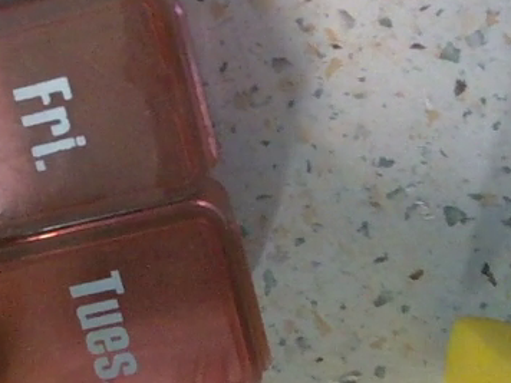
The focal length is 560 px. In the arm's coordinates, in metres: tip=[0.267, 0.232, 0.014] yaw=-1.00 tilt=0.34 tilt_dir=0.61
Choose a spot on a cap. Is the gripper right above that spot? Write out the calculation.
Cap: pixel (119, 319)
Going straight down, the gripper lands at: (230, 347)
Offset right in the image ≈ -0.014 m
Offset up in the image ≈ 0.013 m
Image right, in the arm's axes = (cos(yaw), sin(yaw)) = (cos(-1.00), sin(-1.00)) = (0.540, -0.841)
Image up, in the arm's axes = (-sin(yaw), cos(yaw)) = (0.841, 0.540)
Move = offset right × image right + offset up × image up = -0.014 × (0.540, -0.841) + 0.013 × (0.841, 0.540) = (0.003, 0.019) m
Target = tip + move = (0.267, 0.232) + (0.003, 0.019) = (0.270, 0.251) m
Distance to move = √(0.003² + 0.019²) = 0.019 m
Lined up (within 0.02 m)? 0.019 < 0.02, so yes
